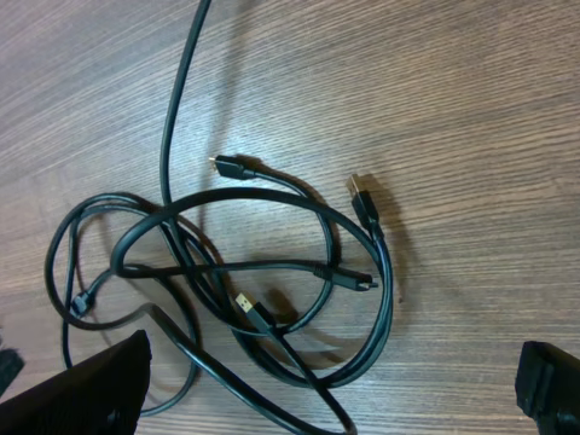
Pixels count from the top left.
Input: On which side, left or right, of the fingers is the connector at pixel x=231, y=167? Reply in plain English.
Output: Left, I think.
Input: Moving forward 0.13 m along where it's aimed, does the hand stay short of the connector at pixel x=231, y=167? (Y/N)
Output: Y.
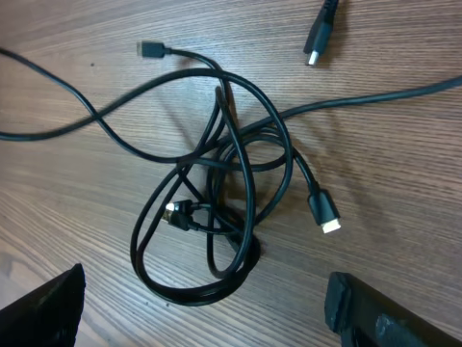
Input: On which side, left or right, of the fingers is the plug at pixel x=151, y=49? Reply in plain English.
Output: Left, I think.
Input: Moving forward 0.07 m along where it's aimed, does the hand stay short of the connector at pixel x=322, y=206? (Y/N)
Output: Y.
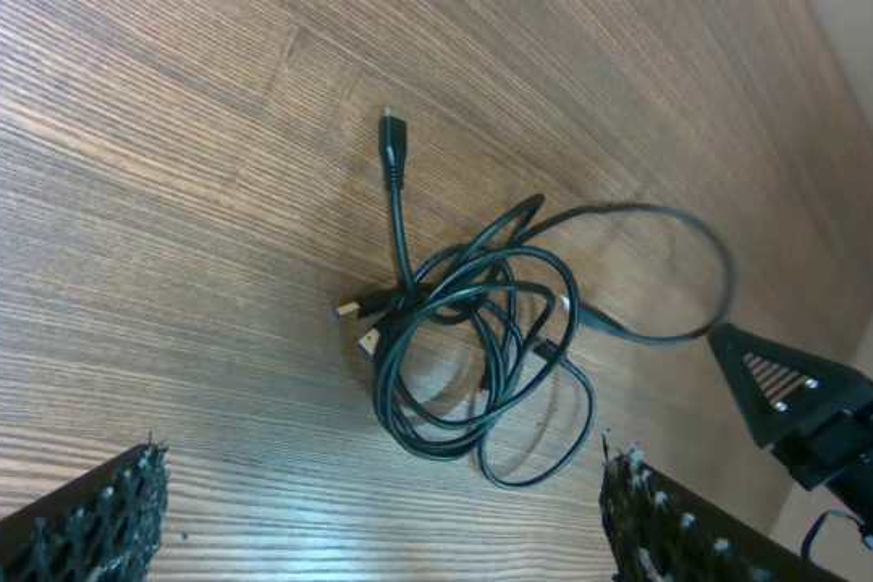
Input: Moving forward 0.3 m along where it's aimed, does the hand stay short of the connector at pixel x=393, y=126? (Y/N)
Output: N.
